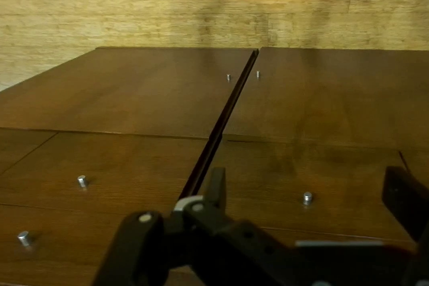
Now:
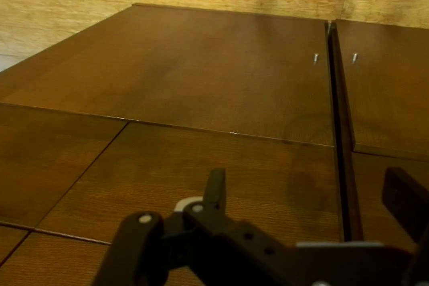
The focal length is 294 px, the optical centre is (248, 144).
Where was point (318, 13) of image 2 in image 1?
[249, 43]
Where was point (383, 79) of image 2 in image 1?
[274, 89]
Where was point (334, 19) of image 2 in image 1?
[261, 47]
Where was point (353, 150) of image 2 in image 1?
[221, 139]
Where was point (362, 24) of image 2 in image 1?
[282, 49]
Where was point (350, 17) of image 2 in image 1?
[275, 44]
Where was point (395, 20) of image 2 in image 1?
[313, 44]
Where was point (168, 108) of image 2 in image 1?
[92, 121]
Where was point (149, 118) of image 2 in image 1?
[74, 129]
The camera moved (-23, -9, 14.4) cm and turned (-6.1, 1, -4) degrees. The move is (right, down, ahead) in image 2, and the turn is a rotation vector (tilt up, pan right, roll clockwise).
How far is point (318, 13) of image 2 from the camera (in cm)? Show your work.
Match in image 1: (249, 43)
Lens distortion: small
With the camera's turn undone = (249, 43) rotated by (6.1, -1, 4) degrees = (252, 7)
Disparity in x = 252 - 318 = -66 px
Pixels from centre = 252 - 248 = 4 px
Depth = (focal length * move right - pixels from centre * move ahead) / disparity = (294 * (-23) - 4 * 14.4) / (-66) = (-6762 - 57.6) / (-66) = -6819.6 / (-66) = 103.3 cm
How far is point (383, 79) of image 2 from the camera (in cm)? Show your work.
Match in image 1: (274, 89)
Lens distortion: small
With the camera's turn undone = (274, 89) rotated by (6.1, -1, 4) degrees = (274, 58)
Disparity in x = 274 - 383 = -109 px
Pixels from centre = 274 - 248 = 26 px
Depth = (focal length * move right - pixels from centre * move ahead) / disparity = (294 * (-23) - 26 * 14.4) / (-109) = (-6762 - 374.4) / (-109) = -7136.4 / (-109) = 65.5 cm
